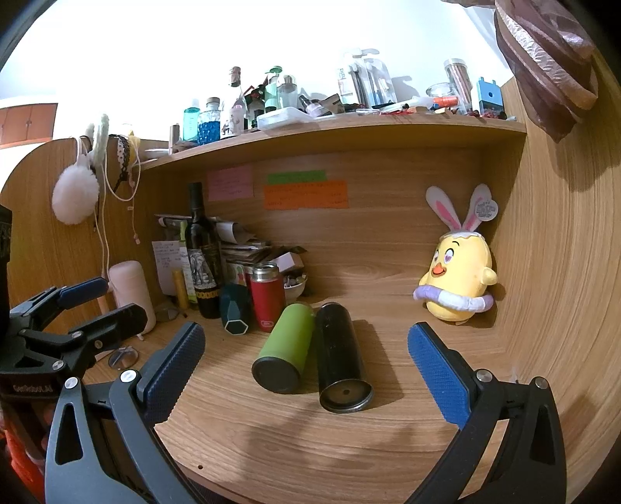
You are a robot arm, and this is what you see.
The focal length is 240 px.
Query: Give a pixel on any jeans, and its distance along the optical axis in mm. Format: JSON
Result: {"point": null, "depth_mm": null}
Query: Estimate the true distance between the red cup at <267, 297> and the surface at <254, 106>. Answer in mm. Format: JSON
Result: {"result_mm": 416}
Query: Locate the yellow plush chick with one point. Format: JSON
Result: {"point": [458, 283]}
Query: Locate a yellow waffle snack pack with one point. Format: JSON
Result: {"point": null}
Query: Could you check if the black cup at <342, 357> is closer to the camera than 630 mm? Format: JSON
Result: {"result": true}
